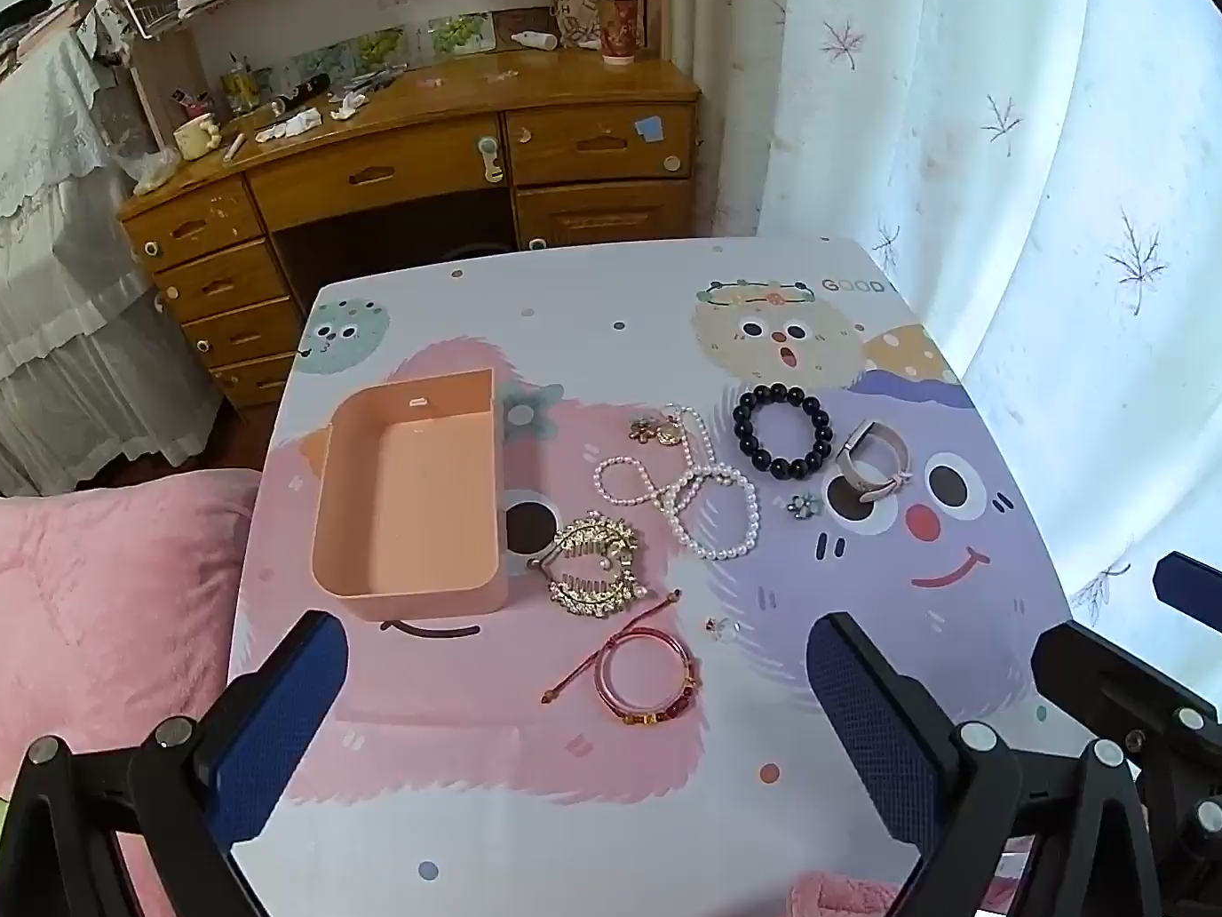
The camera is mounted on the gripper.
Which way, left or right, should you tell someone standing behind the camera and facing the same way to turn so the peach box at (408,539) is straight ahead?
left
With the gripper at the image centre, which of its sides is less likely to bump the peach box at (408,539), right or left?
right
